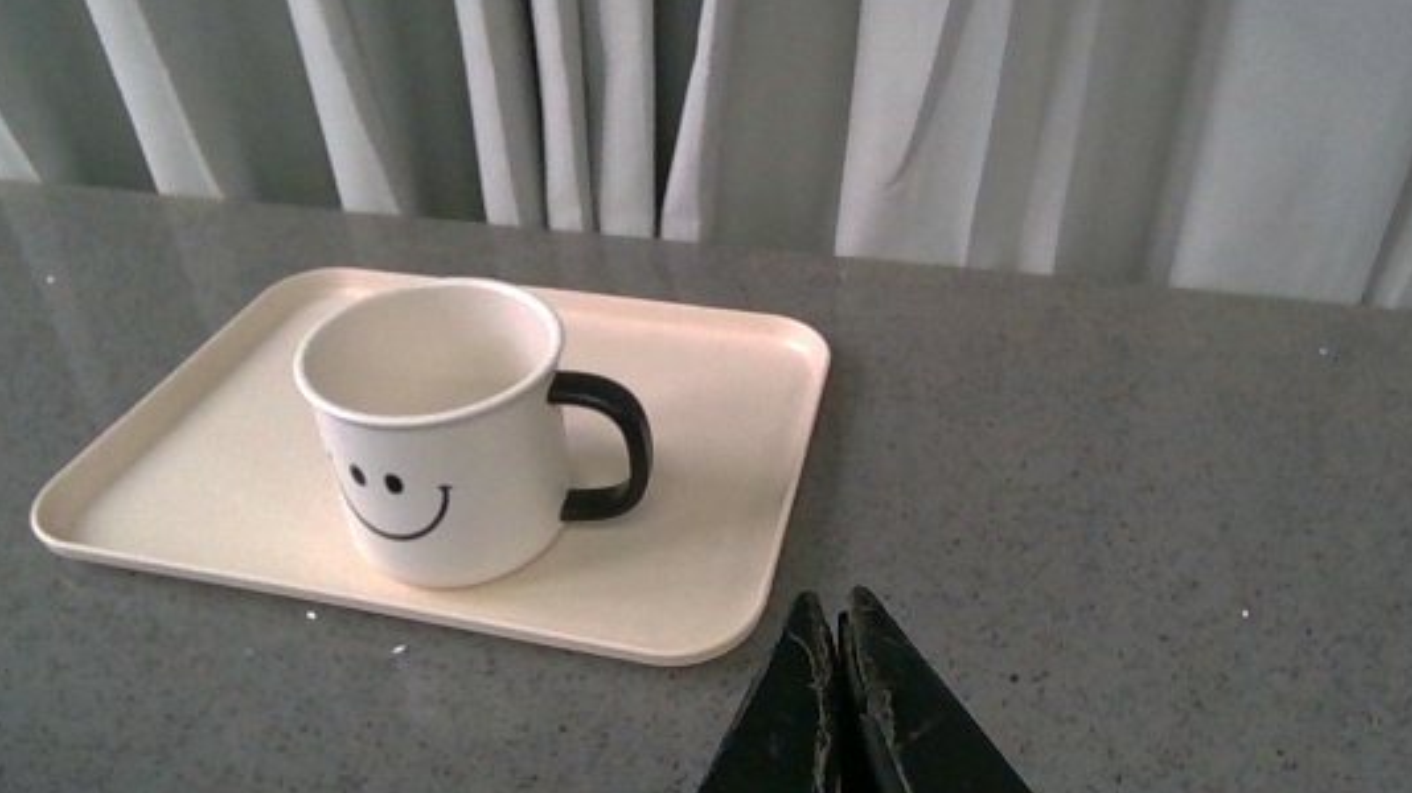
(1) What does the mug near (434, 384) measure across? Reply in plain English.
Solution: The width across the mug near (434, 384) works out to 9.7 centimetres.
